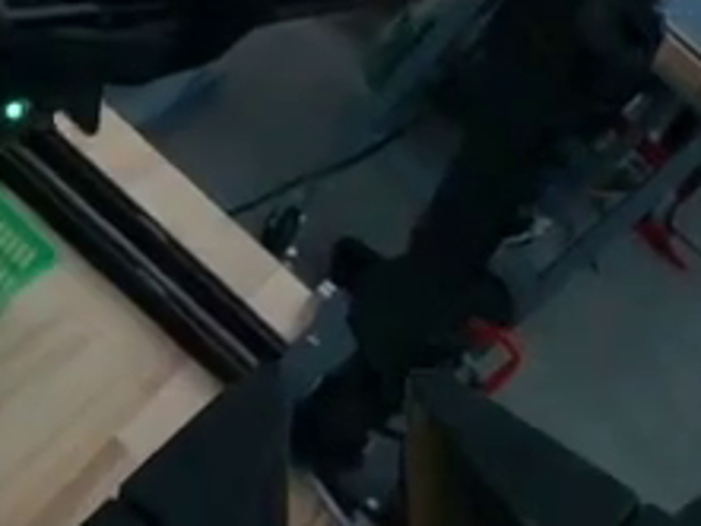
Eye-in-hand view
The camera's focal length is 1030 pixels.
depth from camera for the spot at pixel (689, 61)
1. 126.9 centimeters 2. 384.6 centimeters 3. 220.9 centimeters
3
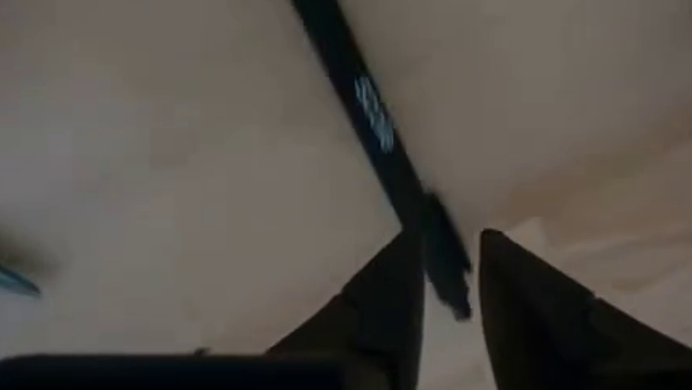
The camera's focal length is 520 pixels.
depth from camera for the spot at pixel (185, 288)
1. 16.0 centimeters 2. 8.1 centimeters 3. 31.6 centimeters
1
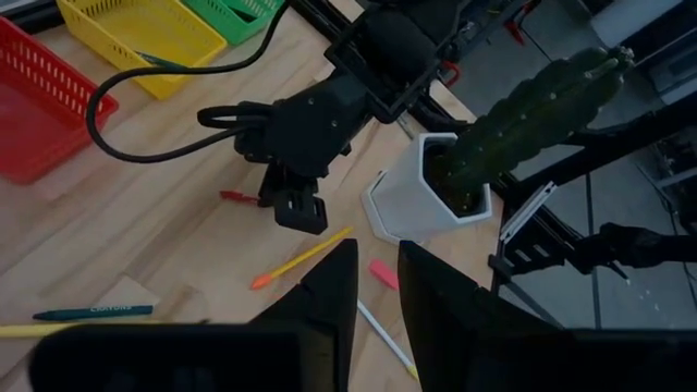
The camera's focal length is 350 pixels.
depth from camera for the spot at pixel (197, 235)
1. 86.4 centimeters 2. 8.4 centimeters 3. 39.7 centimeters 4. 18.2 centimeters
3
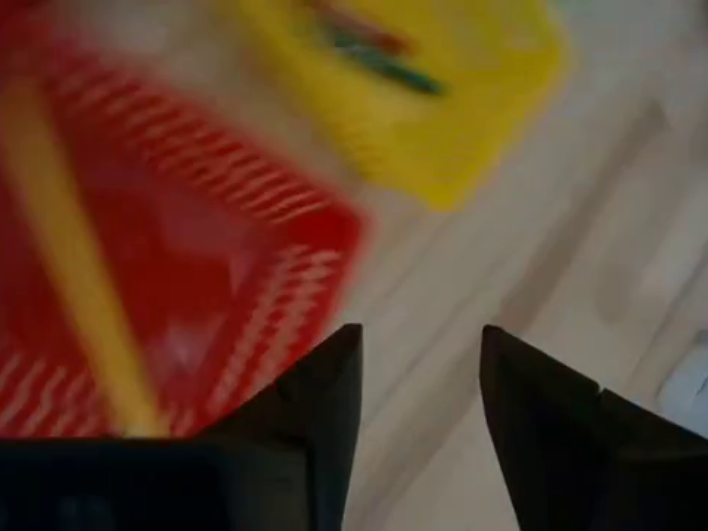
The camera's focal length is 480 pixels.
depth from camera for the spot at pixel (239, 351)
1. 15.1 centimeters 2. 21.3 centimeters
2
